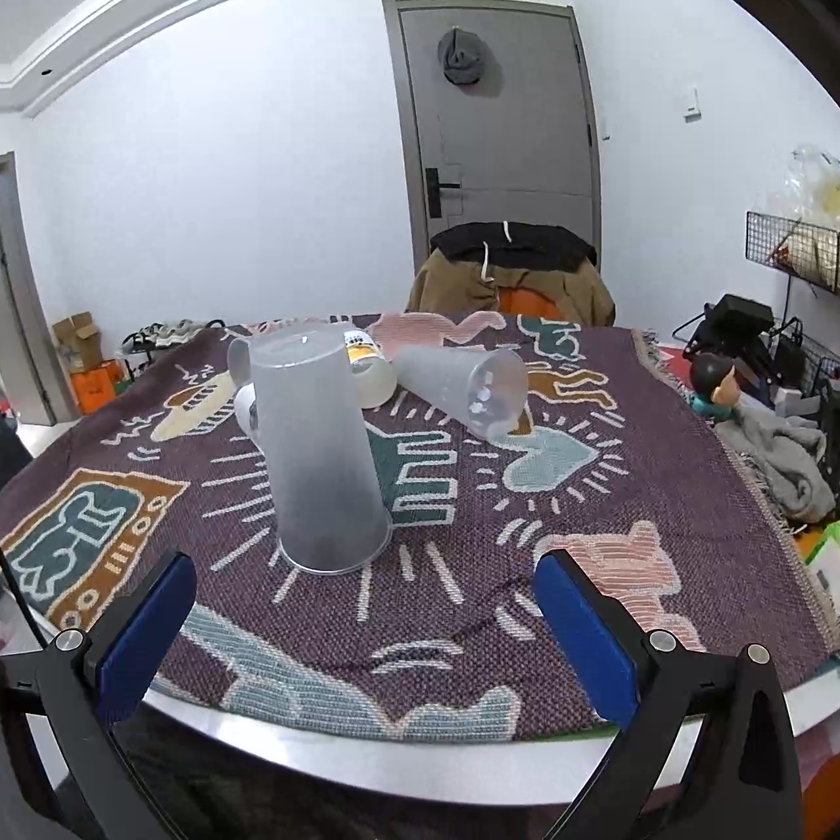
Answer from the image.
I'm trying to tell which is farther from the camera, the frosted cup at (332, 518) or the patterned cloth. the frosted cup
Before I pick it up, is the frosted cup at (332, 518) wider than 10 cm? no
